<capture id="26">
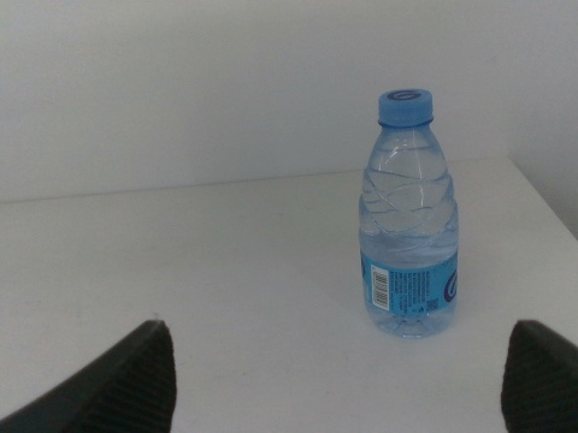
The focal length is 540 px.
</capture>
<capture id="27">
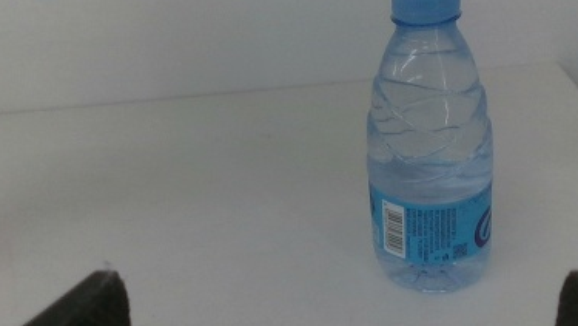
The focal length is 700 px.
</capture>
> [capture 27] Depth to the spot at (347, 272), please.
40.8 centimetres
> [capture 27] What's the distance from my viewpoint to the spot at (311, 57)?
64.2 centimetres
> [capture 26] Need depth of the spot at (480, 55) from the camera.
57.7 centimetres
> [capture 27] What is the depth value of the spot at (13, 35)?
63.8 centimetres
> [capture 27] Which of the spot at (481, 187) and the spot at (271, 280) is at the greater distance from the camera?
the spot at (271, 280)
